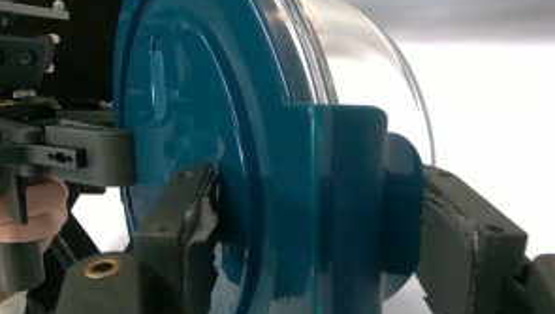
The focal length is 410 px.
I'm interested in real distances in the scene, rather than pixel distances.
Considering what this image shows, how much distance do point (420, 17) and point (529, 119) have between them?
0.10 m

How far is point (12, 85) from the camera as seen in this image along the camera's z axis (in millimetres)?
223

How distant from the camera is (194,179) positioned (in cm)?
9.1

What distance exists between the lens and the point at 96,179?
17.3 centimetres

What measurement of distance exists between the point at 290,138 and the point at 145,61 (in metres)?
0.11

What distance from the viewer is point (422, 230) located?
88 mm

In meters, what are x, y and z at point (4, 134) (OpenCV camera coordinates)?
(-0.123, -0.010, 0.183)

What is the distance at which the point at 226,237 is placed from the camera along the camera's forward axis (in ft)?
0.34

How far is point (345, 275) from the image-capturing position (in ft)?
0.25

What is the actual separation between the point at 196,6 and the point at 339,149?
0.199ft

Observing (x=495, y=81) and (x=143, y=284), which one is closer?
(x=143, y=284)

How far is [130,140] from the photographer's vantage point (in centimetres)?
17.8

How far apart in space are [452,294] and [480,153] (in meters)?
0.13

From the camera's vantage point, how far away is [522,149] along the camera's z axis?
0.18 m

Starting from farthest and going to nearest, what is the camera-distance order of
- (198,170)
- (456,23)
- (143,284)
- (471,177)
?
(456,23) > (471,177) > (198,170) > (143,284)

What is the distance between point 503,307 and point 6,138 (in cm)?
20.0

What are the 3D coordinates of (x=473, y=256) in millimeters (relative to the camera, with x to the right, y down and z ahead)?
(34, 17, 70)

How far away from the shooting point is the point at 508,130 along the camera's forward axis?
0.608ft

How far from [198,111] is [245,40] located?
32 mm

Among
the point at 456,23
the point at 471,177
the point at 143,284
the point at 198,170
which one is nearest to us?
the point at 143,284

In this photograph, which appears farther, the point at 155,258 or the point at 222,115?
the point at 222,115

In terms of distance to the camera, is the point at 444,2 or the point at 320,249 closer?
the point at 320,249

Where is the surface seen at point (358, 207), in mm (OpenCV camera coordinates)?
(15, 10, 77)
